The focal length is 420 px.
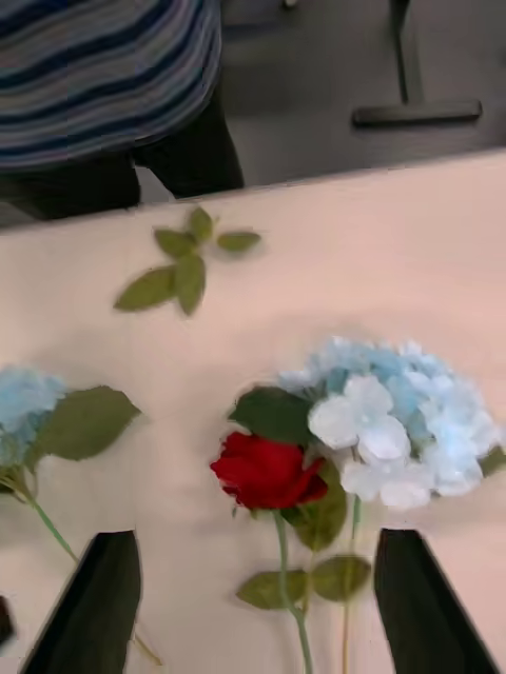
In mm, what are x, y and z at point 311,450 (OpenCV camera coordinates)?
(50, 88, 324)

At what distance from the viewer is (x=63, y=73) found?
14.52 inches

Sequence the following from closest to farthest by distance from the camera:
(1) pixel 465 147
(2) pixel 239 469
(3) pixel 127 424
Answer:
(2) pixel 239 469 → (3) pixel 127 424 → (1) pixel 465 147

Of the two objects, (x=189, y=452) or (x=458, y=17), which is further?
(x=458, y=17)

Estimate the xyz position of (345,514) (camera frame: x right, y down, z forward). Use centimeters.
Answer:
(8.3, 15.0, 35.2)

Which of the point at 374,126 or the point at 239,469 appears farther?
the point at 374,126

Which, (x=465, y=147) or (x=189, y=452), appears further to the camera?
(x=465, y=147)

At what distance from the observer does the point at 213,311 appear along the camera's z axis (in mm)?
417

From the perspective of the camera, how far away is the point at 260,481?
0.31 m

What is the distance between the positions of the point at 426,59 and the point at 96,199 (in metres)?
1.34

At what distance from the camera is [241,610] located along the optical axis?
34.2 cm

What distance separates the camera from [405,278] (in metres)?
0.40

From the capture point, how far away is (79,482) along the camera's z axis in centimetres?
38.6

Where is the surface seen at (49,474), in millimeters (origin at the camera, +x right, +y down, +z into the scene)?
(-189, 130, 392)

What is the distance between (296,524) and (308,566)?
3.3 cm

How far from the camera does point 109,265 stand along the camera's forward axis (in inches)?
17.57

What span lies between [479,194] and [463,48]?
4.387 ft

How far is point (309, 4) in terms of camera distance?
4.914 ft

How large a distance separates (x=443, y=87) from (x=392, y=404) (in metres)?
1.45

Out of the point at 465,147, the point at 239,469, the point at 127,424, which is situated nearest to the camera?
the point at 239,469

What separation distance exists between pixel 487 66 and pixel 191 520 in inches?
64.79

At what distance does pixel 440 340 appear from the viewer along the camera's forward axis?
1.254 ft

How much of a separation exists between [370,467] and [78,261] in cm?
36.2
